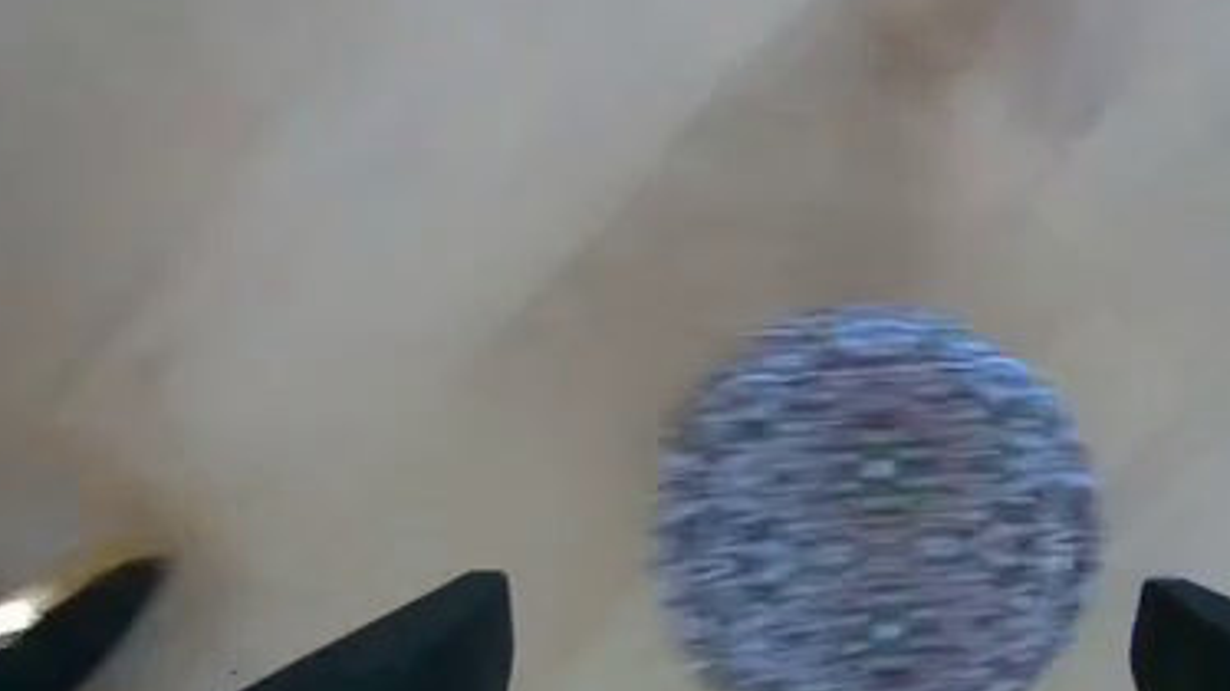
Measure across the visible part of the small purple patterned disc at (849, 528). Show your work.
Physical size ~ 6.1 cm
Edge pixels: (659, 528), (1096, 528)
Size in the image = 1096 - 659 = 437 px
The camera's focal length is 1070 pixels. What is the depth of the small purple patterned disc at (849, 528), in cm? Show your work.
Depth = focal length * physical size / size in the image = 1070 * 6.1 / 437 = 14.9 cm
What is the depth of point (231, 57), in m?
0.17
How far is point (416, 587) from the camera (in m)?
0.19
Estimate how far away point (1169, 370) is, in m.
0.18
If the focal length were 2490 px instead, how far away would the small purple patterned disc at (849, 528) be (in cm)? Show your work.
Depth = focal length * physical size / size in the image = 2490 * 6.1 / 437 = 34.8 cm
